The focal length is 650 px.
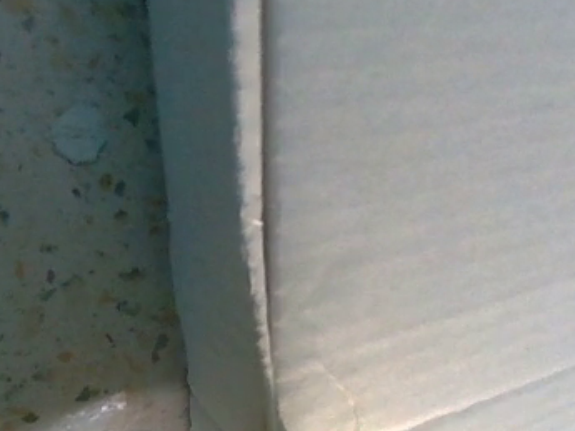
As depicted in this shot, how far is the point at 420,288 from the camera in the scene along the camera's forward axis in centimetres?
12.4

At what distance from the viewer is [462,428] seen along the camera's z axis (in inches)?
5.74

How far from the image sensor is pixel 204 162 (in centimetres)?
9.4

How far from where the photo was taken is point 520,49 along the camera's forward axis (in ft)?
0.390

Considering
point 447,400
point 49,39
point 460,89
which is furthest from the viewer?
point 447,400

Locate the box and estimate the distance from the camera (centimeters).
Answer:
(507, 165), 12.6 centimeters

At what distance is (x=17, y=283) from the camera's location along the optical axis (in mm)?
90

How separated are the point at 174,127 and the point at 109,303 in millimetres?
29

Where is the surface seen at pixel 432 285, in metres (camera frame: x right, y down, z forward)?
(0.028, 0.014, 0.125)

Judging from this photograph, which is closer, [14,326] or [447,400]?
[14,326]

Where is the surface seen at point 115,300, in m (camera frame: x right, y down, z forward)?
(-0.027, 0.013, 0.098)

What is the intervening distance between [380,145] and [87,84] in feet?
0.156

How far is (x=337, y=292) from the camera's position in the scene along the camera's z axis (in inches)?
4.46

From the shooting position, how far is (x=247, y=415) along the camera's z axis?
9.6 cm

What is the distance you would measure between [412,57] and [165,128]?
42 mm

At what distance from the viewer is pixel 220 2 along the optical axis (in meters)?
0.088

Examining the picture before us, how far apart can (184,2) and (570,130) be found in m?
0.083

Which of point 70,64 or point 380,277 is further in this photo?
point 380,277
